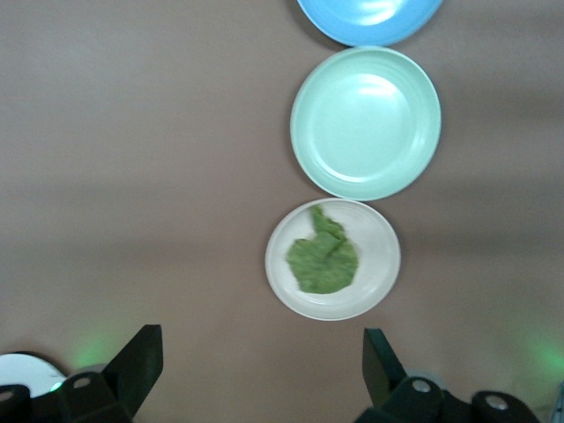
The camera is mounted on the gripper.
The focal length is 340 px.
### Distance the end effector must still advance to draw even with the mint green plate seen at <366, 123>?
31.9cm

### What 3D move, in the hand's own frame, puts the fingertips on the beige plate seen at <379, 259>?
right 15.5cm, down 3.8cm, forward 36.0cm

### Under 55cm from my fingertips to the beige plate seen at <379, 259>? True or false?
true

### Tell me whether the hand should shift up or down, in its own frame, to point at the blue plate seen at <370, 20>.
up

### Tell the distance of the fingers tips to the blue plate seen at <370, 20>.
42.2cm

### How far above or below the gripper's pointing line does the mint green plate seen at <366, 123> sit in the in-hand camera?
up 16.0cm

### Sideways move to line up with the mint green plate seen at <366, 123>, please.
right 12.1cm

